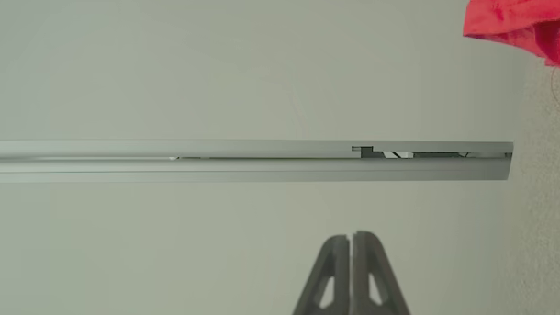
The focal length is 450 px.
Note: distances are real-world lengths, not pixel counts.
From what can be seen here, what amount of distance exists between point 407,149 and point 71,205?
592mm

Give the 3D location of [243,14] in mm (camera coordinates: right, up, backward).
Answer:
(-52, 206, -694)

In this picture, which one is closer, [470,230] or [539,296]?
[539,296]

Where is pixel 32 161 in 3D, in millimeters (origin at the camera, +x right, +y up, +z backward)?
(-416, -9, -824)

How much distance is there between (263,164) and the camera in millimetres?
774

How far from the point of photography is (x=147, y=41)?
72.8 centimetres

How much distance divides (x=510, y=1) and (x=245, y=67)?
55.4cm

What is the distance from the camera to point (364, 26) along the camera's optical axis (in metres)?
0.671

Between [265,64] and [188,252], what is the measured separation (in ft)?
1.217

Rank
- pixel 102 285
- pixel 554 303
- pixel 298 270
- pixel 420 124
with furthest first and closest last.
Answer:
pixel 102 285 > pixel 298 270 > pixel 420 124 > pixel 554 303

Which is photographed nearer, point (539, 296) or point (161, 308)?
point (539, 296)

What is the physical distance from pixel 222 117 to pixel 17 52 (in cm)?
32.3

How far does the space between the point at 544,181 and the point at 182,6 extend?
0.572 metres

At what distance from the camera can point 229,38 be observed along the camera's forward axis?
70.7cm

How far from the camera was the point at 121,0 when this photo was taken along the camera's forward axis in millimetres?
714

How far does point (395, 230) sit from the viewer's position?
2.534 ft

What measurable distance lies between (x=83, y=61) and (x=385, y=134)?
0.479 meters

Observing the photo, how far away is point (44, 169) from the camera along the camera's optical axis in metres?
0.822

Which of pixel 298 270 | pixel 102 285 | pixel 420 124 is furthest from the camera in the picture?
pixel 102 285

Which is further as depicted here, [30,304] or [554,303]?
[30,304]

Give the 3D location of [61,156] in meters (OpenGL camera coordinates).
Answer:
(-0.364, -0.001, -0.813)

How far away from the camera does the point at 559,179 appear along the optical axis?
269mm

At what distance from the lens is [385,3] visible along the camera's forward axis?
2.153 ft
